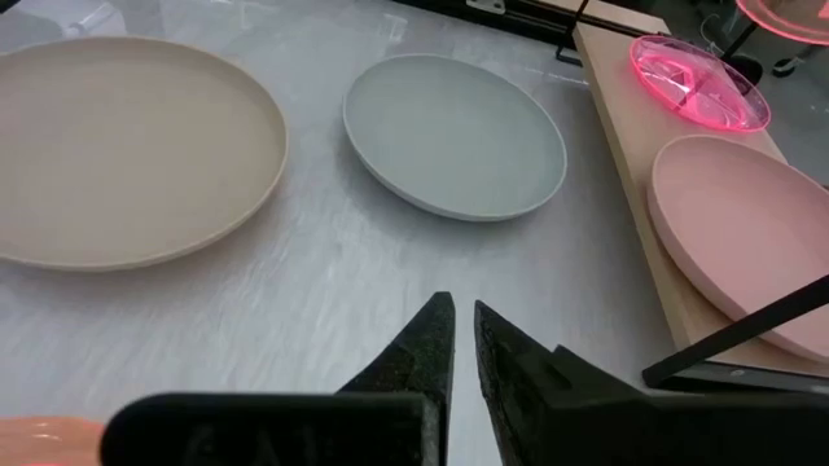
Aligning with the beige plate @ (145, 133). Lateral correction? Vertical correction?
Jog 19.8 centimeters to the left and 2.0 centimeters up.
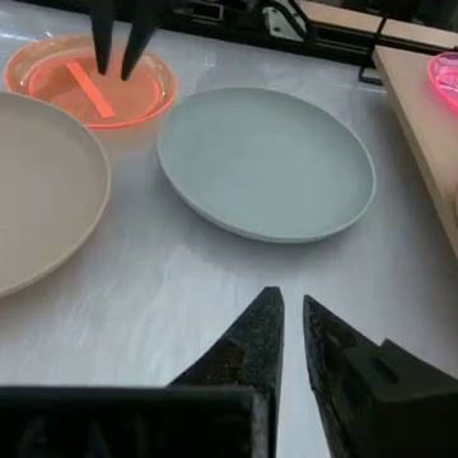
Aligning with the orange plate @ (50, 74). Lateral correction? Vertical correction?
Jog 19.9 centimeters to the left and 5.8 centimeters up.
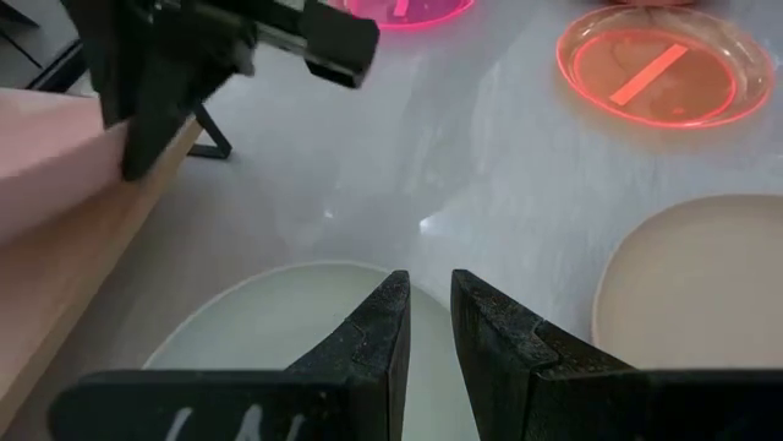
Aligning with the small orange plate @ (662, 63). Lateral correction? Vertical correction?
Jog 22.1 centimeters to the right and 7.1 centimeters up.
